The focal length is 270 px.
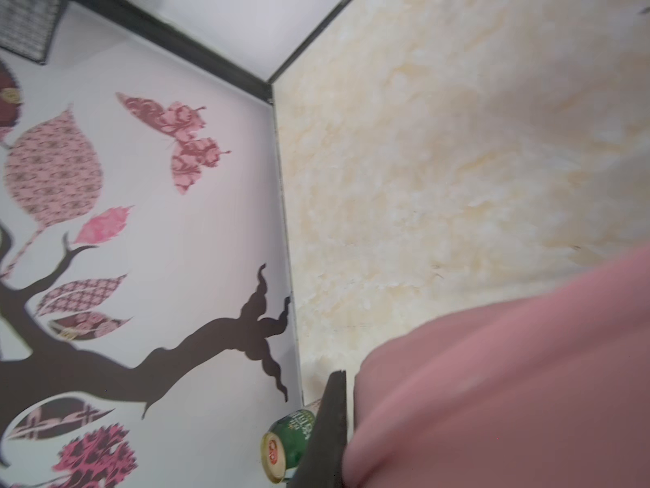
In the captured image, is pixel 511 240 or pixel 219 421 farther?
pixel 219 421

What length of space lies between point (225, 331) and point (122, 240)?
0.682 ft

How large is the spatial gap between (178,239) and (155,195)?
77mm

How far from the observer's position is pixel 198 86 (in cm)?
57.9

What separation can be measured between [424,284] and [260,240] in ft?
1.209

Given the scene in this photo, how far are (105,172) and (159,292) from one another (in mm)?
186

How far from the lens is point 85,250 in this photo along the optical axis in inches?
15.97

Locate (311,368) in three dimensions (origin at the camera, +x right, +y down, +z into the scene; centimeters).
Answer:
(-2.0, 20.1, 48.9)

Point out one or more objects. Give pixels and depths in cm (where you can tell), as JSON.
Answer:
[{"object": "pink headphones", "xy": [548, 380]}, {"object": "green can", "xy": [290, 443], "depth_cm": 35.9}]

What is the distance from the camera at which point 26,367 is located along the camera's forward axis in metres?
0.350

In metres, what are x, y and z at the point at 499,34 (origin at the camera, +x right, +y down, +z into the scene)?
(0.207, -0.231, 0.293)

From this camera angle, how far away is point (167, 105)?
1.729 ft

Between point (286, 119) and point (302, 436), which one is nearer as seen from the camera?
point (302, 436)

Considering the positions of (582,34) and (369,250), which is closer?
(582,34)

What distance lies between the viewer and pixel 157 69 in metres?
0.529

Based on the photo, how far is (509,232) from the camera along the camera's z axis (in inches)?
11.05

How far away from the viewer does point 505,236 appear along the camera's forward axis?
28.3 centimetres

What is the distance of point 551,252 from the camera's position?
25.3cm
